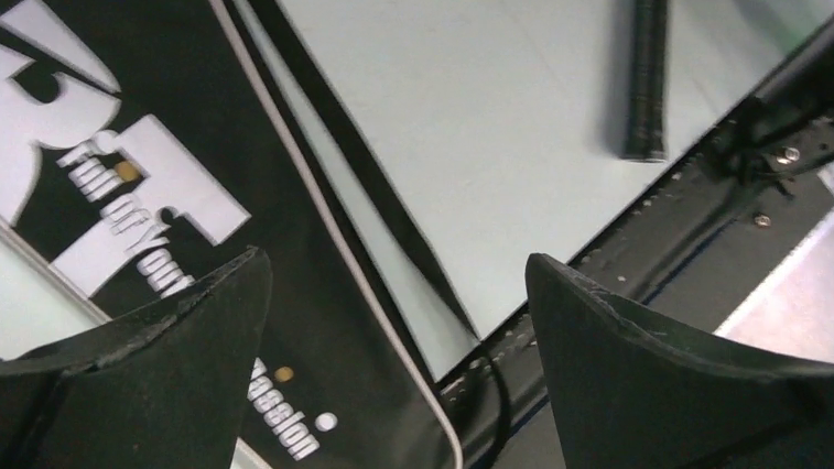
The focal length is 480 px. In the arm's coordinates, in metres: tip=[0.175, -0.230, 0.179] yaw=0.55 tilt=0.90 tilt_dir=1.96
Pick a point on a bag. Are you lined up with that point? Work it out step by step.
Bag: at (121, 150)
Where the gripper would land if it went straight down: (350, 234)
Gap right in the picture ≈ -0.131 m
Gap up in the picture ≈ 0.050 m
Picture right, in the arm's axes = (cos(yaw), sin(yaw)) = (cos(0.55), sin(0.55)) = (0.853, 0.523)
Picture up, in the arm's axes = (-sin(yaw), cos(yaw)) = (-0.523, 0.853)
Move = gap right × picture right + gap up × picture up = -0.131 × (0.853, 0.523) + 0.050 × (-0.523, 0.853) = (-0.138, -0.026) m
Target = tip + move = (0.175, -0.230) + (-0.138, -0.026) = (0.037, -0.256) m
Distance to move = √((-0.138)² + (-0.026)²) = 0.140 m
Lined up (within 0.02 m)? 0.140 ≥ 0.02, so no
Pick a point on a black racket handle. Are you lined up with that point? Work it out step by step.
Black racket handle: at (643, 149)
Where the gripper would land if it went straight down: (350, 234)
Gap right in the picture ≈ 0.216 m
Gap up in the picture ≈ 0.058 m
Picture right, in the arm's axes = (cos(yaw), sin(yaw)) = (cos(0.55), sin(0.55)) = (0.853, 0.523)
Picture up, in the arm's axes = (-sin(yaw), cos(yaw)) = (-0.523, 0.853)
Move = gap right × picture right + gap up × picture up = 0.216 × (0.853, 0.523) + 0.058 × (-0.523, 0.853) = (0.154, 0.162) m
Target = tip + move = (0.175, -0.230) + (0.154, 0.162) = (0.329, -0.068) m
Distance to move = √(0.154² + 0.162²) = 0.224 m
Lined up (within 0.02 m)? 0.224 ≥ 0.02, so no
